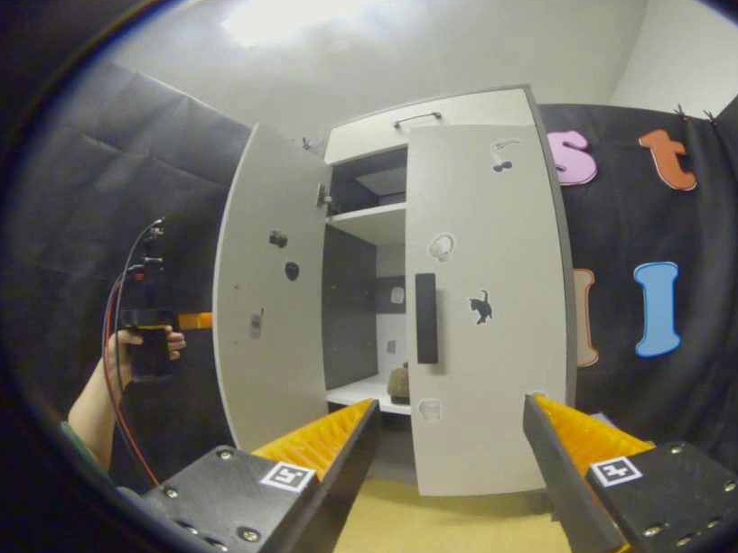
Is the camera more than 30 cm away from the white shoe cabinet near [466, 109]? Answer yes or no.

yes

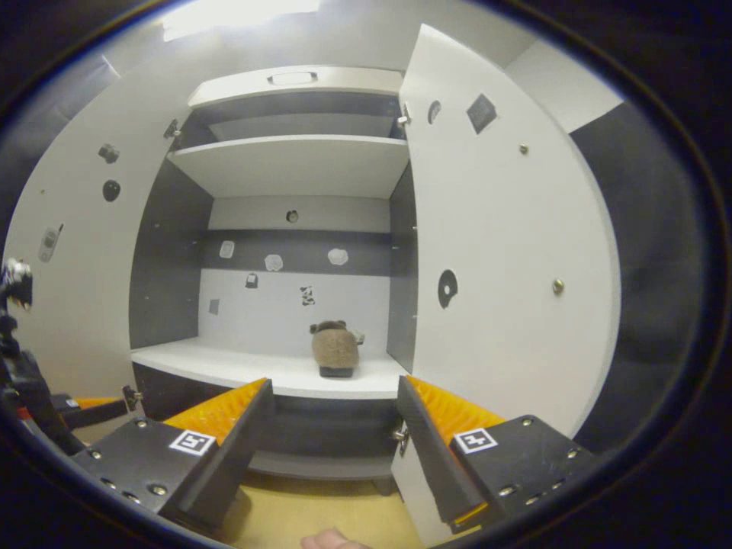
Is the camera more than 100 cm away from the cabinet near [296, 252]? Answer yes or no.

no

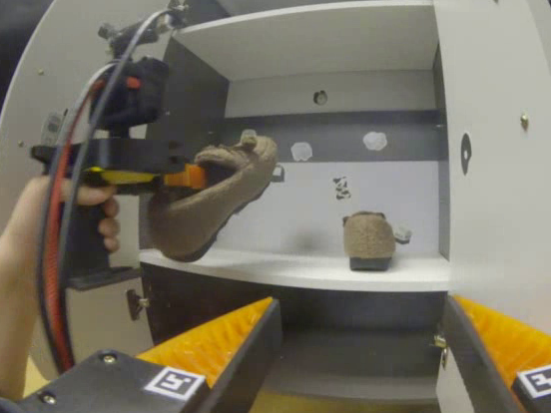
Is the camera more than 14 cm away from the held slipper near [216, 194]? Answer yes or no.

yes

